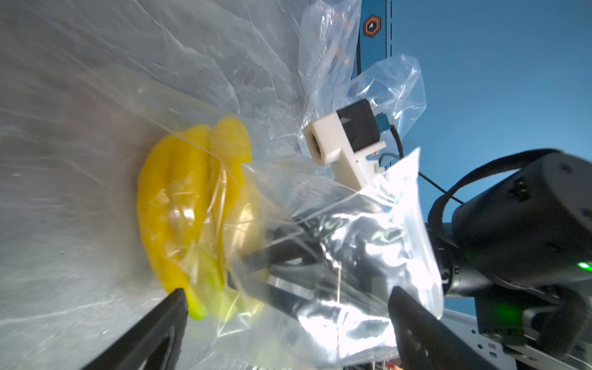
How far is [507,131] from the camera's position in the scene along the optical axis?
475mm

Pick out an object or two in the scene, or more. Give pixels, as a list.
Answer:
- banana (185, 208)
- bag (352, 304)

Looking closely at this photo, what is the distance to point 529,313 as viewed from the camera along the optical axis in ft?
0.463

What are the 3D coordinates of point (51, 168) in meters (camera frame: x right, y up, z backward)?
(-0.156, 0.008, -0.136)

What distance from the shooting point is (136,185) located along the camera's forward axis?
0.179 metres

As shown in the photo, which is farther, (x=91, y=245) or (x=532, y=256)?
(x=91, y=245)

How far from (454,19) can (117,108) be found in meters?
0.649

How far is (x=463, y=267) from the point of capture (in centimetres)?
15.1

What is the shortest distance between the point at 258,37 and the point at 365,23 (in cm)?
38.8

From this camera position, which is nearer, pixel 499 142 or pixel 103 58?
pixel 103 58

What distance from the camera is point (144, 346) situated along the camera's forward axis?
0.064 meters

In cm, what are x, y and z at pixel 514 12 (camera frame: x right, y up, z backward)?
(45.1, 31.6, -41.5)

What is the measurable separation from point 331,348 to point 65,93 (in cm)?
23.0

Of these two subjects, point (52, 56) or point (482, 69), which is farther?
point (482, 69)

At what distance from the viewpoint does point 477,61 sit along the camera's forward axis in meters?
0.463

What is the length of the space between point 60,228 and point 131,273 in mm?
61

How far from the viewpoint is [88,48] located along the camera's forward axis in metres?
0.149

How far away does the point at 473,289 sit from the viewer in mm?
156
